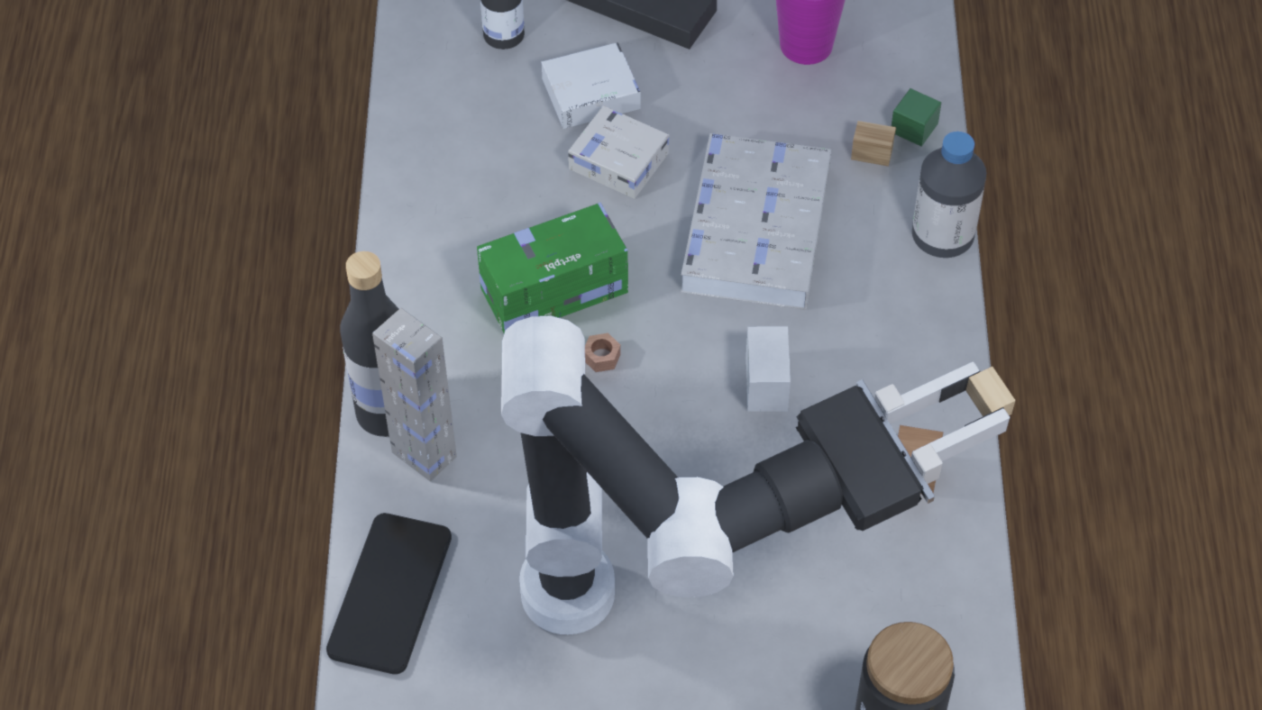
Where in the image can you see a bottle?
(949, 197)

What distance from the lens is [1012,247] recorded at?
130.62 inches

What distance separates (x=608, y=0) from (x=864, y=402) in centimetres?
80.3

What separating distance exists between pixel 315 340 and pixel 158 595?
1.423 ft

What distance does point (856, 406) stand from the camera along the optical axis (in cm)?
185.2

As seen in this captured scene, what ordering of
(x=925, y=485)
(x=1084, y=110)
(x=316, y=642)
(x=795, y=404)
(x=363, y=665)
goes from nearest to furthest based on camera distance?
(x=925, y=485) → (x=363, y=665) → (x=795, y=404) → (x=316, y=642) → (x=1084, y=110)

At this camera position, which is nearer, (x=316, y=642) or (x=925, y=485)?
(x=925, y=485)

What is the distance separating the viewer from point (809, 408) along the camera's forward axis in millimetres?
1852

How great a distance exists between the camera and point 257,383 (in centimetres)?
319.0

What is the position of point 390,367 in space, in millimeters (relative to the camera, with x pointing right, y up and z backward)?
(-212, -11, -2076)

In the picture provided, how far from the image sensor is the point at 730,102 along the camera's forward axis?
2461 millimetres

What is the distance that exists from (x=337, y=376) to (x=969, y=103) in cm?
102.2

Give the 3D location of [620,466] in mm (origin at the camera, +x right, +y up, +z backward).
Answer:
(-8, -85, -1802)

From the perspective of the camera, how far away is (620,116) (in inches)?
94.90

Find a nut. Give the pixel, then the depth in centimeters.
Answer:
[604, 344], 227.6 centimeters

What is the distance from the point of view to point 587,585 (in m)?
2.080

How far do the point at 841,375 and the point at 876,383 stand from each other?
0.114 ft

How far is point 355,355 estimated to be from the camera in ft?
6.960

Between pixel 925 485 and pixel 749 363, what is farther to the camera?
pixel 749 363
